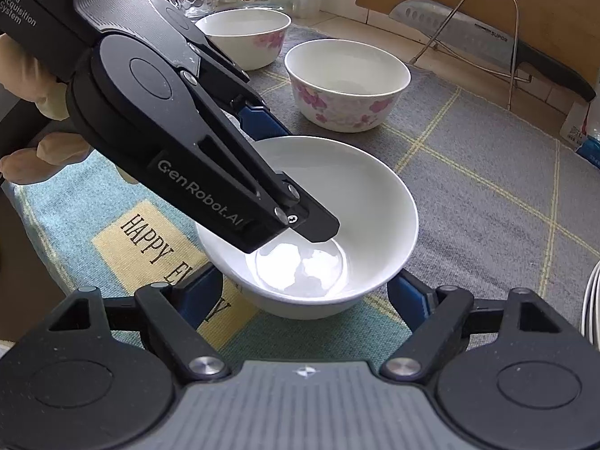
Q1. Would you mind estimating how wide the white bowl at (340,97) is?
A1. 88 mm.

